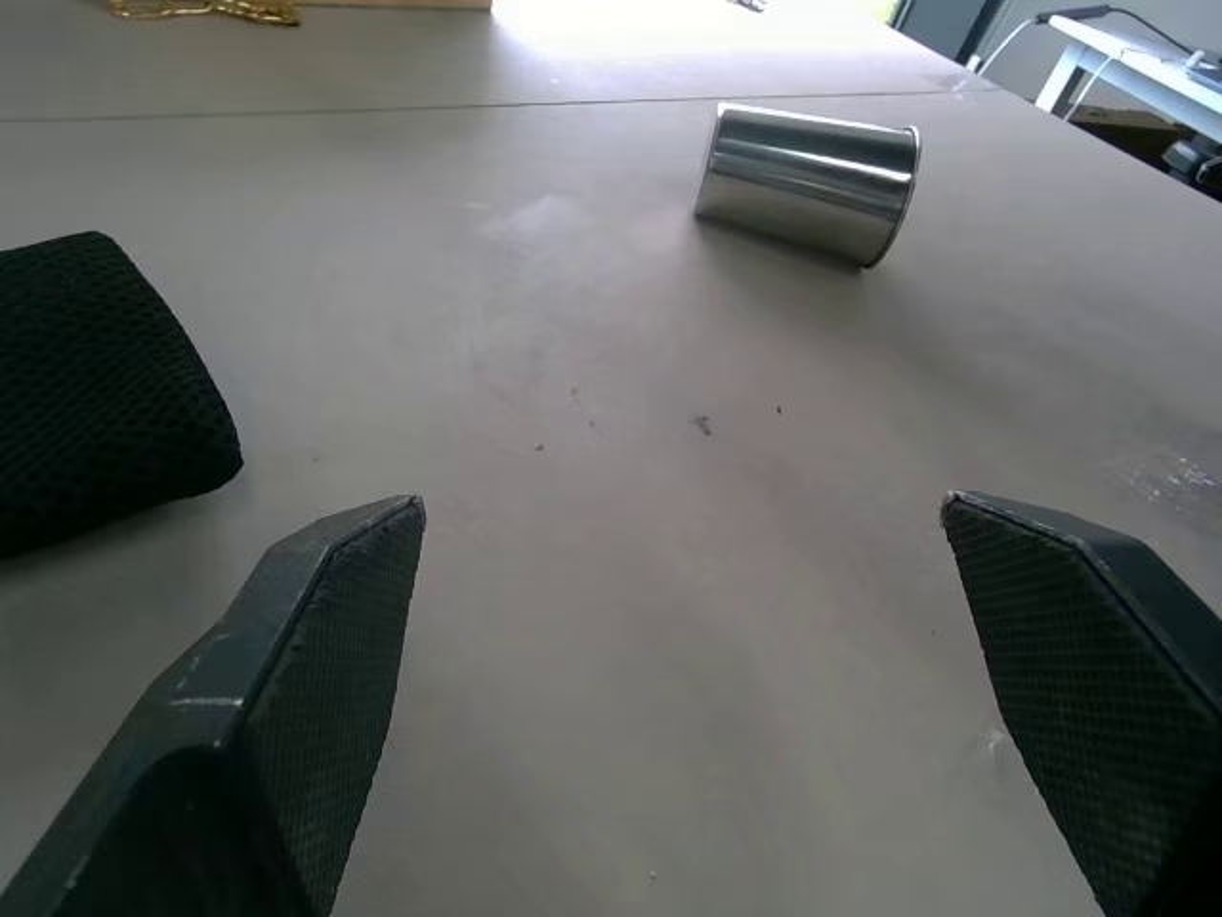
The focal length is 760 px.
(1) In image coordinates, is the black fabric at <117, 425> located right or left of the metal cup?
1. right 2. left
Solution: 2.
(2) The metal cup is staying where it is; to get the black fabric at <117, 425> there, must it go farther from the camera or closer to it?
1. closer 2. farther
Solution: 2.
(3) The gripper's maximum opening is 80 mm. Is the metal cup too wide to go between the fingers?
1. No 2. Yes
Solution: 1.
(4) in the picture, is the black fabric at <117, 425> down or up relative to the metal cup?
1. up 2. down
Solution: 2.
